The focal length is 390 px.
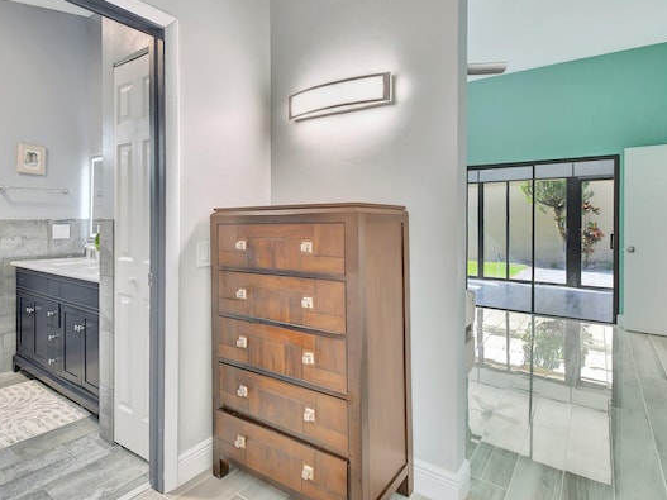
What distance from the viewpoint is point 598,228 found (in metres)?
5.08

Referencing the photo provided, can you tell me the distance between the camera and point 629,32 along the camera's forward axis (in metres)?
4.18

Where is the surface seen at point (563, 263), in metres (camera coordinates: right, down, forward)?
(3.30, 0.20, 5.44)

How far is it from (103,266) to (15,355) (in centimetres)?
193

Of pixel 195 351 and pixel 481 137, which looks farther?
pixel 481 137

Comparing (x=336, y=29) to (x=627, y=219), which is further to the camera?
(x=627, y=219)

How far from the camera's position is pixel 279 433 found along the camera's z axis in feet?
5.73

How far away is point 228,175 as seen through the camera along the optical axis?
214 cm

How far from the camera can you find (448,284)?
1.74m

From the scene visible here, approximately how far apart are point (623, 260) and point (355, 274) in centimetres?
479

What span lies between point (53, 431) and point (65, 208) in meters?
2.10

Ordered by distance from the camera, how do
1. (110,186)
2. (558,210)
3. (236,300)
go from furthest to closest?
(558,210) → (110,186) → (236,300)

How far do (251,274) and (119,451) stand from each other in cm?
141

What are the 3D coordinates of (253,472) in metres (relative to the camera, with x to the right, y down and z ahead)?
(-0.36, 1.02, 1.83)

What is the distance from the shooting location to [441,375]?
178cm

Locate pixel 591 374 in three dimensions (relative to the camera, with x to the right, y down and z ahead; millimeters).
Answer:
(2189, 1048, 3227)

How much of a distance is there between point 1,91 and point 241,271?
10.4 ft

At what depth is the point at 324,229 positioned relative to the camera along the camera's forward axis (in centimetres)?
155

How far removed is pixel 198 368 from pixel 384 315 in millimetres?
1039

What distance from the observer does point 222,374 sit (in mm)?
1969

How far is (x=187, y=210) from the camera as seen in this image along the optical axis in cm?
195

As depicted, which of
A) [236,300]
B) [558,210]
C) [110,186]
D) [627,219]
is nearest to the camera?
[236,300]

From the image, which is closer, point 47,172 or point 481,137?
point 47,172
